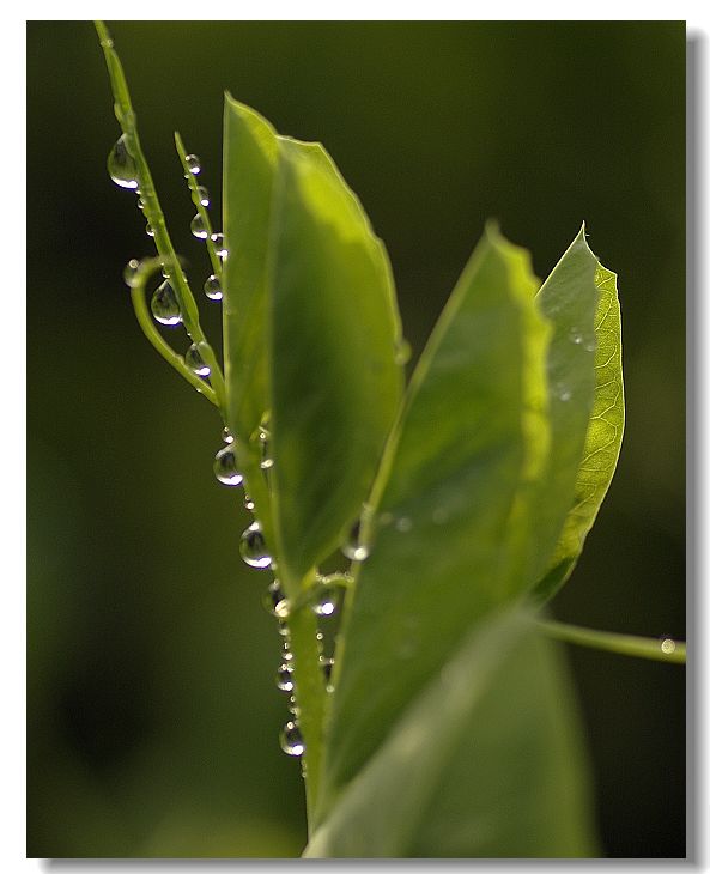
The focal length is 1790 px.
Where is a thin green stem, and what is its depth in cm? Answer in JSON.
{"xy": [156, 216], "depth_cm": 11.1}
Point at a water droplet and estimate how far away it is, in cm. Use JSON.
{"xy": [122, 165], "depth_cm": 13.2}
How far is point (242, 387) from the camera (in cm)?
10.7
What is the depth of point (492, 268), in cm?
9.5
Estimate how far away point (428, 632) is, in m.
0.098
